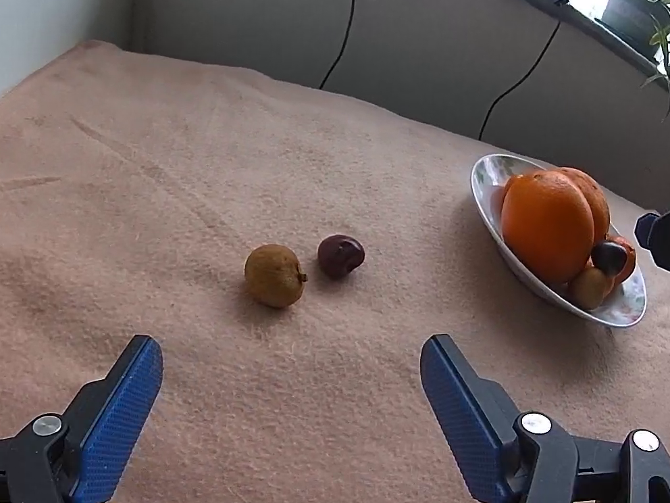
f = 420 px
The physical width of the glossy dark red fruit at pixel x=339, y=255 comes out to 0.025m.
The camera sees the round tan fruit at pixel x=273, y=274 at a depth of 0.185m.
The smooth large orange at pixel x=546, y=227 is at a depth of 0.215m.
The camera sees the peach terry-cloth bench at pixel x=98, y=200 at a depth of 0.213m.
